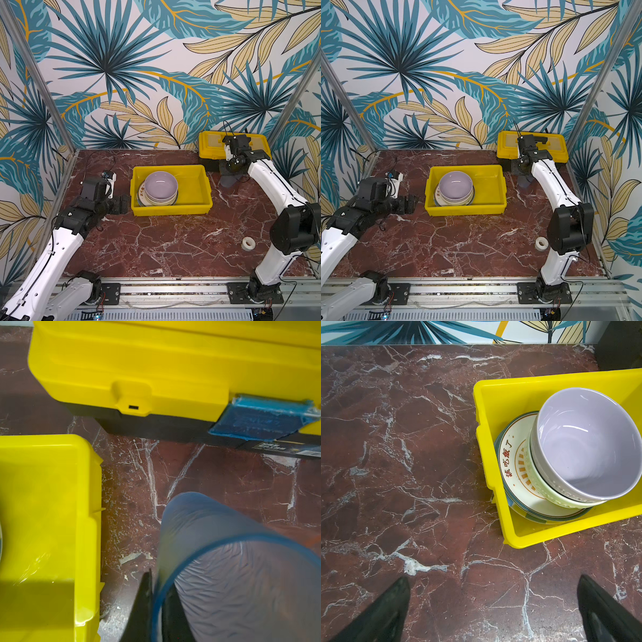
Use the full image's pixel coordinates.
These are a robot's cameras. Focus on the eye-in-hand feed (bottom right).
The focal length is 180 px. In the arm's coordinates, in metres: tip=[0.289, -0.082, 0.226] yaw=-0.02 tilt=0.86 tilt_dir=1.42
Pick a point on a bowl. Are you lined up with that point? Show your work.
Bowl: at (587, 451)
Where the gripper would land, going straight down: (471, 567)
Gap right in the image ≈ 0.178 m
Gap up in the image ≈ 0.164 m
Image right, in the arm's axes = (cos(yaw), sin(yaw)) = (cos(-0.02), sin(-0.02)) = (1.000, -0.020)
Image up, in the arm's axes = (-sin(yaw), cos(yaw)) = (0.020, 1.000)
Move = gap right · image right + gap up · image up = 0.178 · (1.000, -0.020) + 0.164 · (0.020, 1.000) = (0.181, 0.160) m
Goal = tip + move = (0.289, -0.082) + (0.181, 0.160) = (0.470, 0.078) m
Length of the move = √(0.181² + 0.160²) = 0.242 m
Lined up (within 0.02 m)? 0.242 ≥ 0.02, so no
